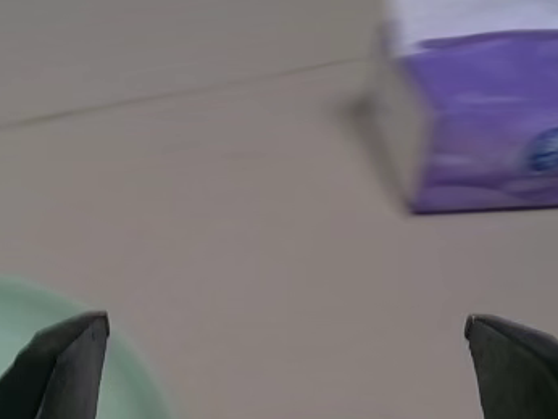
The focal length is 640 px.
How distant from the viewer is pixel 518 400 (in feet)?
0.329

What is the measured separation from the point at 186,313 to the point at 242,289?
0.027 meters

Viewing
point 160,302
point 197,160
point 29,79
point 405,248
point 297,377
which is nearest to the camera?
point 297,377

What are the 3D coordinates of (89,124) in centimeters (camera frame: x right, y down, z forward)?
(-11.1, -4.9, 36.8)

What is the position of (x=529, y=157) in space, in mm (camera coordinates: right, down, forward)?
(112, -23, 295)

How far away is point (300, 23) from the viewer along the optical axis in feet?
1.582

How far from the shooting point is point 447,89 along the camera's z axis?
0.289 metres

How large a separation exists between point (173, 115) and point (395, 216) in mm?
148

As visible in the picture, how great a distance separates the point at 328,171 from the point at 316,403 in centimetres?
14.4

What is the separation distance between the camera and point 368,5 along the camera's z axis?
20.12 inches

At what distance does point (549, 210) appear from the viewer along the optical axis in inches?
12.65

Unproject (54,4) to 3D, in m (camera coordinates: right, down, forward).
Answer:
(-0.178, -0.162, 0.502)

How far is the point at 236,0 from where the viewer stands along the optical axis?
51.2 cm

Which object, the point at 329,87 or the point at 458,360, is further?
the point at 329,87

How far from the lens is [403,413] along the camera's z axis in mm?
227

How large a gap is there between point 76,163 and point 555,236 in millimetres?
244

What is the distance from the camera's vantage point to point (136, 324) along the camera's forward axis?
253 millimetres

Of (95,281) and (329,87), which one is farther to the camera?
(329,87)

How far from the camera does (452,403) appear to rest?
232 millimetres

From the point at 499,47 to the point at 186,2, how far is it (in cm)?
28.0

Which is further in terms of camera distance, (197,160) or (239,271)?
(197,160)

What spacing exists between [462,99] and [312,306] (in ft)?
0.366

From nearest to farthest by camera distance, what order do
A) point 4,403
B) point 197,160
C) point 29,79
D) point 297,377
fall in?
point 4,403
point 297,377
point 197,160
point 29,79
